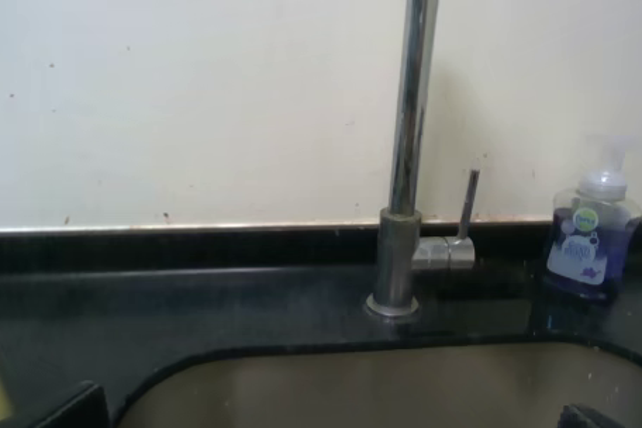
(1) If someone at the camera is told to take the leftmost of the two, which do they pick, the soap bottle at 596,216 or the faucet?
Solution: the faucet
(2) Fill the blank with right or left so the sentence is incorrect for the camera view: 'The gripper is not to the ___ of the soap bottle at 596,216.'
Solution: left
